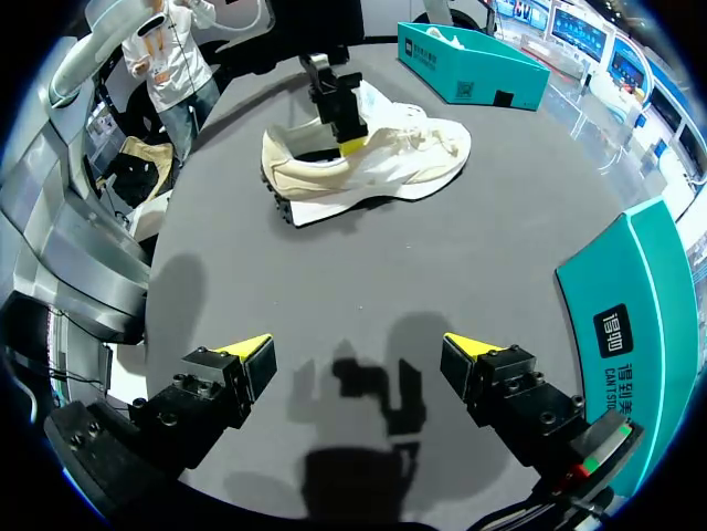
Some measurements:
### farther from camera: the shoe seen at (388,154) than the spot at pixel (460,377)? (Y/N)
Y

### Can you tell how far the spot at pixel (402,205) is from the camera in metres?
Somewhere near 0.295 metres.

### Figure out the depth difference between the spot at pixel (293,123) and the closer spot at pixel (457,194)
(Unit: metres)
I'd say 0.114 metres.

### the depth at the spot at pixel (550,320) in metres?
That's 0.207 metres.

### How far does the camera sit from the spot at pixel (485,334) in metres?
It's 0.215 metres away.

